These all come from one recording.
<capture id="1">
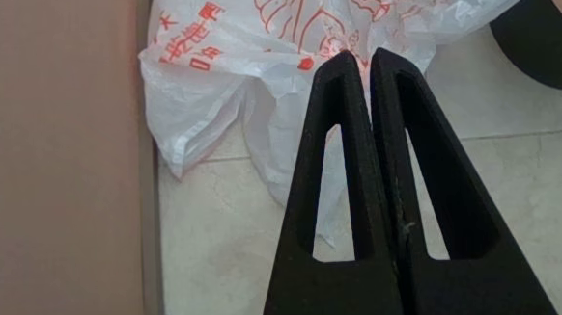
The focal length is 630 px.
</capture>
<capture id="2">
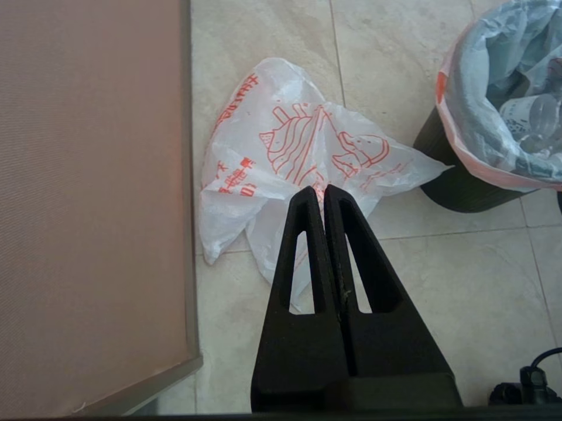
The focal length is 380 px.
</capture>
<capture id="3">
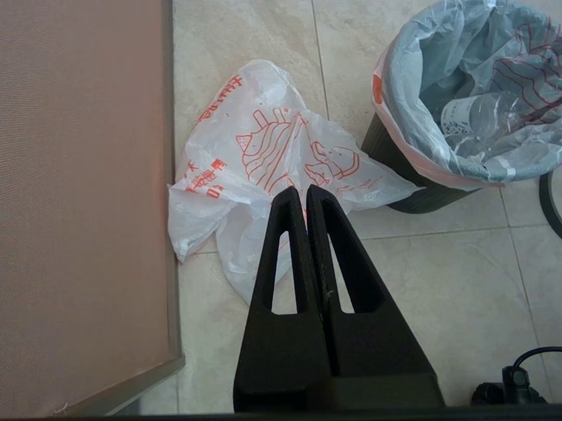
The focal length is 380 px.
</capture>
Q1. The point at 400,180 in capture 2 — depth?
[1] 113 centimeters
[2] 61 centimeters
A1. 2

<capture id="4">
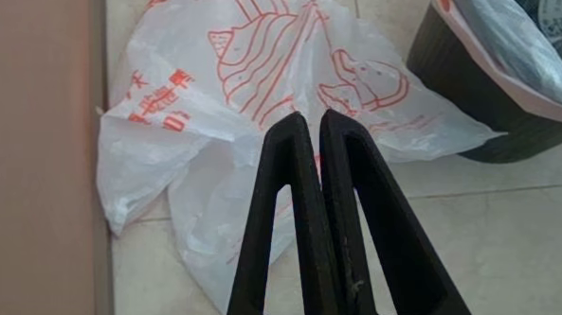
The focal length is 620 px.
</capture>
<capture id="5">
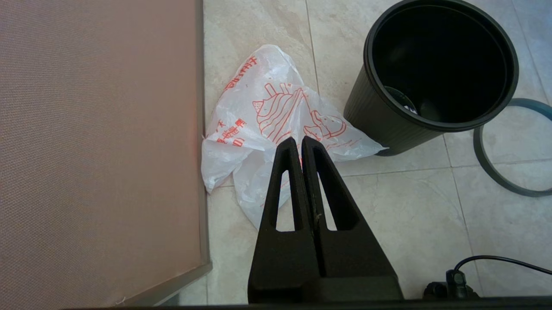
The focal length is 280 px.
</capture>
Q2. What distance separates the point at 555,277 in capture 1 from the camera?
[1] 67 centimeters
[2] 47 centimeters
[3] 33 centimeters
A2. 1

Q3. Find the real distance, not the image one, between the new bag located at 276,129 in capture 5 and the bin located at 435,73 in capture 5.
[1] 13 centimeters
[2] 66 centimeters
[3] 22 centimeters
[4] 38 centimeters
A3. 4

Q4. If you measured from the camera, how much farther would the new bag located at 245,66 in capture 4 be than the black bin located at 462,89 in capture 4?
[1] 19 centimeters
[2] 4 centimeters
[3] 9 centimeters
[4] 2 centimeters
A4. 3

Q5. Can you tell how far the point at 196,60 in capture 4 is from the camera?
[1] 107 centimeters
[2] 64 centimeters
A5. 2

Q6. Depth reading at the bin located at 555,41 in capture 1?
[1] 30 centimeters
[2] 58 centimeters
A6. 2

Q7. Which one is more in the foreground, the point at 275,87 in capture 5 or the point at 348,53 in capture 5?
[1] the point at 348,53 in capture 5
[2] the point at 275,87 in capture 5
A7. 2

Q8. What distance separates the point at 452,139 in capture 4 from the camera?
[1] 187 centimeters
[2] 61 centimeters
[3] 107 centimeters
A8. 2

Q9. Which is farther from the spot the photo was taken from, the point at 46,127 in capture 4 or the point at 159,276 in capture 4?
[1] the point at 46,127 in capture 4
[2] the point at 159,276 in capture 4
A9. 2

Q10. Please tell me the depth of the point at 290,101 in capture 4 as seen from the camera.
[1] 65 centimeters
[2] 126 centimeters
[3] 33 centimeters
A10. 1

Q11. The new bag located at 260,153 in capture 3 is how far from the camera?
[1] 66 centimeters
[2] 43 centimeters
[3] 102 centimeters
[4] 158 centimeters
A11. 1

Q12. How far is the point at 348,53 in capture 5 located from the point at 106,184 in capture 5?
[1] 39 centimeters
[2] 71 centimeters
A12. 2

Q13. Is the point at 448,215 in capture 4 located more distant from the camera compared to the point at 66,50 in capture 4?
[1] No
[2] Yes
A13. 2

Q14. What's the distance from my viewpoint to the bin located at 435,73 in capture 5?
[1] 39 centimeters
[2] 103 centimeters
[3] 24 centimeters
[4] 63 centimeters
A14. 4

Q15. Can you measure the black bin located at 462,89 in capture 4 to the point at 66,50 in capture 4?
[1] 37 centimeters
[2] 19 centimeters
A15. 1

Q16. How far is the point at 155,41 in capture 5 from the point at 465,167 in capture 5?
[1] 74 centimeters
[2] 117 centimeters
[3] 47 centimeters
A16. 1

